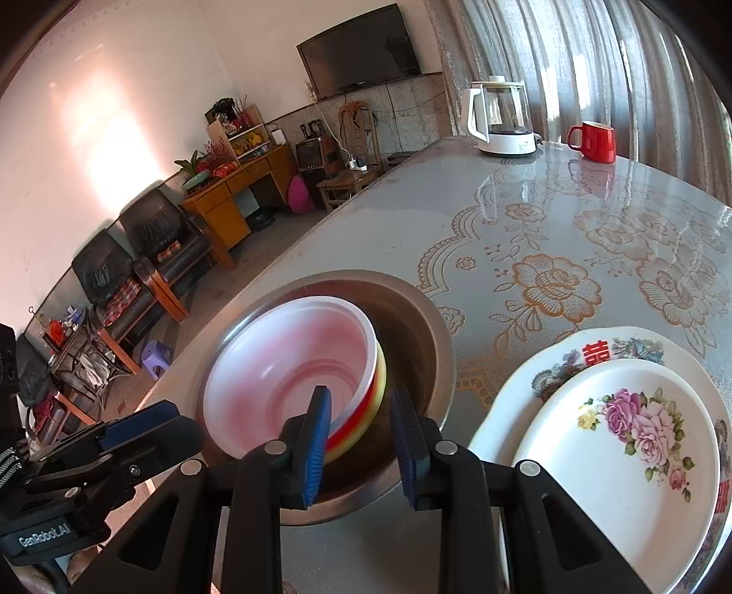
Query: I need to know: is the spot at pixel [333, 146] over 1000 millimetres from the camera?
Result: yes
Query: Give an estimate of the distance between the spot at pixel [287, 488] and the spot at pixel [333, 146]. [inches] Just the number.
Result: 101.6
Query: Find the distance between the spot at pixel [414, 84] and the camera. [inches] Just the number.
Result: 55.4
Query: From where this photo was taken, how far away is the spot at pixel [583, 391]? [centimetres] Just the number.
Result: 10.9
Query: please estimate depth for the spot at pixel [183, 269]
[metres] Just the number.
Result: 2.052
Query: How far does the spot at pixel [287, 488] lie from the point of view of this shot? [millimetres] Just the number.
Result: 65
